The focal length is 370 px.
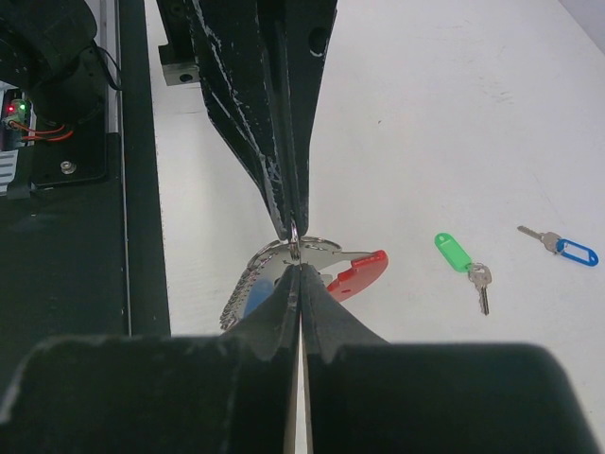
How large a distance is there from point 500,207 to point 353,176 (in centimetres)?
17.7

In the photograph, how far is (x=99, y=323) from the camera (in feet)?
1.03

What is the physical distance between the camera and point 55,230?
346 mm

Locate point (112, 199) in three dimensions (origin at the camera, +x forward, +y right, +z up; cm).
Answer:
(36.9, -19.2, 3.3)

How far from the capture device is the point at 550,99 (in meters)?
0.52

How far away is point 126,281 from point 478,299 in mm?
344

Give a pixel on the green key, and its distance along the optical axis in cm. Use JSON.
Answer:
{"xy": [457, 253], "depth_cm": 38.7}

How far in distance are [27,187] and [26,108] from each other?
0.12 metres

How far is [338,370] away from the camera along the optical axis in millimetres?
37

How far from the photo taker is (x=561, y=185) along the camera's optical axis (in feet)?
1.49

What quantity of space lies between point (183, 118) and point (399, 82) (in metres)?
0.29

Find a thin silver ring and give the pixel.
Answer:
(295,249)

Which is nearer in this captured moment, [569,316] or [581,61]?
[569,316]

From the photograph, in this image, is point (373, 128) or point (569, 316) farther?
point (373, 128)

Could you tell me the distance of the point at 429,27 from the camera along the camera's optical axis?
0.57m

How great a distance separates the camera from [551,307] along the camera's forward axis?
37.7 centimetres

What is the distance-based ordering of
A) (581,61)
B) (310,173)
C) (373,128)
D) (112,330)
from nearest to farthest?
1. (112,330)
2. (310,173)
3. (373,128)
4. (581,61)

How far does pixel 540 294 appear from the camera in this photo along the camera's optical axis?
38.2 centimetres

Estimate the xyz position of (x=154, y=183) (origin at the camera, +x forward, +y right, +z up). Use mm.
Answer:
(390, -158, 51)
